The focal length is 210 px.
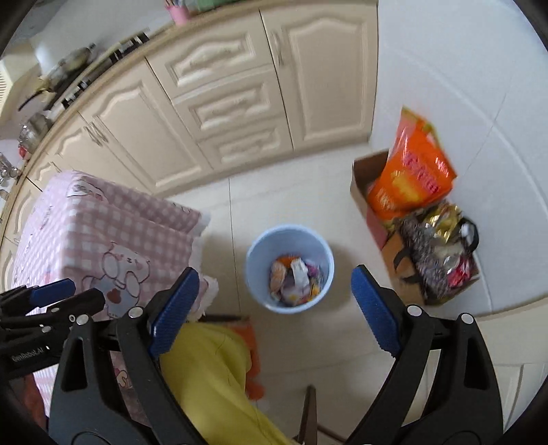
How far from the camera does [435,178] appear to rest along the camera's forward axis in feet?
1.647

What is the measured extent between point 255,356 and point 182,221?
56.2 cm

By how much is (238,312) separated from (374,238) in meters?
0.615

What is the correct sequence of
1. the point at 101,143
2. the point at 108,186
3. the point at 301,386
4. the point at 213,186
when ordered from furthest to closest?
the point at 213,186, the point at 101,143, the point at 301,386, the point at 108,186

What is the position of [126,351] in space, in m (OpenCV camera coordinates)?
(-0.048, 0.045, 0.044)

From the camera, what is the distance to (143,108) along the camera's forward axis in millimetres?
638

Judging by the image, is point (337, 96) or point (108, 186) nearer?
point (108, 186)

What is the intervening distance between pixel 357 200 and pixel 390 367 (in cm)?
68.7

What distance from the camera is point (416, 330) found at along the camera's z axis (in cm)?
5.6

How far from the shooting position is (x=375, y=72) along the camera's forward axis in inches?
25.82

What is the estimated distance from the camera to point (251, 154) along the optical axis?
981 mm

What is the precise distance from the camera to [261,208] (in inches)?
38.45

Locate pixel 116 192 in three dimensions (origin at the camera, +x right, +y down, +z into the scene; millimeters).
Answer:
(-290, -33, 306)

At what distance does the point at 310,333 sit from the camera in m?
0.671

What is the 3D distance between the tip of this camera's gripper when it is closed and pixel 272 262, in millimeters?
606

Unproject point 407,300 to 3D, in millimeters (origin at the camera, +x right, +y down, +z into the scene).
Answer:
(435, 294, 552)

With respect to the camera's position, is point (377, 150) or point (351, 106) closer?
point (351, 106)

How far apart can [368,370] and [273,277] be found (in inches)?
20.36

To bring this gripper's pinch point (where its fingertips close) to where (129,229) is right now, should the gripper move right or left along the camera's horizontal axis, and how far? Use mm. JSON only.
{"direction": "left", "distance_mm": 231}

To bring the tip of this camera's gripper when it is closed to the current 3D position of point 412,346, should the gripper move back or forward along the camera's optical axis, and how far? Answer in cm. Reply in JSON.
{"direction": "back", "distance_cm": 8.1}

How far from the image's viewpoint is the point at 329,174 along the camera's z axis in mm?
991

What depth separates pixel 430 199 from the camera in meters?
0.534

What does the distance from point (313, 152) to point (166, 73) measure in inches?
30.58

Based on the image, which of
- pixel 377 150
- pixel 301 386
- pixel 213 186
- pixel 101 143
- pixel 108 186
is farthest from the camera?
pixel 213 186

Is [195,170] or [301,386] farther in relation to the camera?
[195,170]

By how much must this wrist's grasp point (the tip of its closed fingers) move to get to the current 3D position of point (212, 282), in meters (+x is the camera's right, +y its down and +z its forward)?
(-0.124, 0.105, 0.256)

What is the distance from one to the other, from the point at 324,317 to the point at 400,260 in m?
0.390
